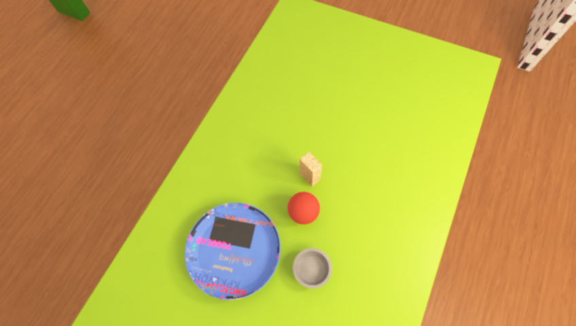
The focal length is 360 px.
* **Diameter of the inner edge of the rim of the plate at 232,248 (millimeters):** 159
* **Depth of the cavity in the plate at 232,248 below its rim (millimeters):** 16
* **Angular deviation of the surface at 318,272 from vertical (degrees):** 90
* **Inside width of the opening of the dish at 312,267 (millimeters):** 55
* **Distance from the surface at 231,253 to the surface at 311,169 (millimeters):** 201
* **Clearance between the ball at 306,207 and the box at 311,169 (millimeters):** 23
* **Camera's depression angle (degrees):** 66
